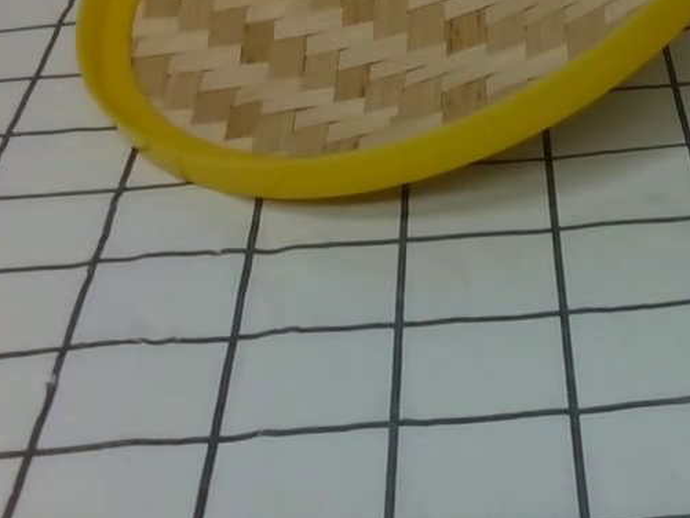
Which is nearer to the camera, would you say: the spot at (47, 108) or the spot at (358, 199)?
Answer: spot at (358, 199)
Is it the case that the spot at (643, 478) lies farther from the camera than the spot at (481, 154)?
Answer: no
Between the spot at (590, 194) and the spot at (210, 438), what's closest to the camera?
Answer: spot at (210, 438)
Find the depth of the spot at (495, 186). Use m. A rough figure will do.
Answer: 0.40
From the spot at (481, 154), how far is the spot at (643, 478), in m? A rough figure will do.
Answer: 0.12
